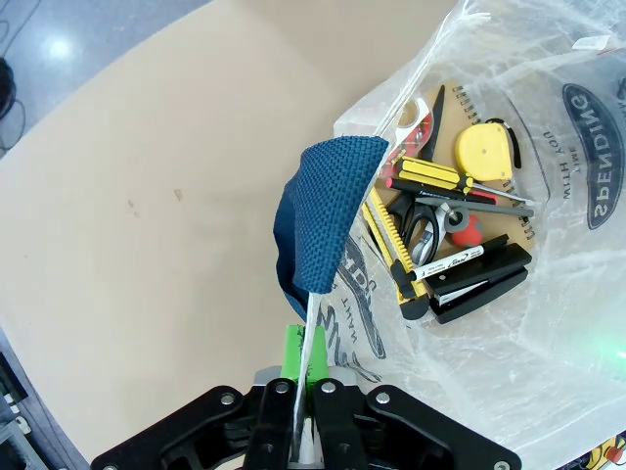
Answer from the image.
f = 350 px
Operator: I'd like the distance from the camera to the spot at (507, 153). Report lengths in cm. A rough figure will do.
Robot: ~30cm
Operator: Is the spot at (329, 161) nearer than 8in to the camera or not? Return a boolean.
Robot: true
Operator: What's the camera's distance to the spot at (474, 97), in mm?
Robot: ~303mm
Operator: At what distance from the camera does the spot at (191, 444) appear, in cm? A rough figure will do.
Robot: ~9cm
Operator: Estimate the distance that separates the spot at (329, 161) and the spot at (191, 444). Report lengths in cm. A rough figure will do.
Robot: ~10cm
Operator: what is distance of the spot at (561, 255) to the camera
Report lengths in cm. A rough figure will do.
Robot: ~29cm
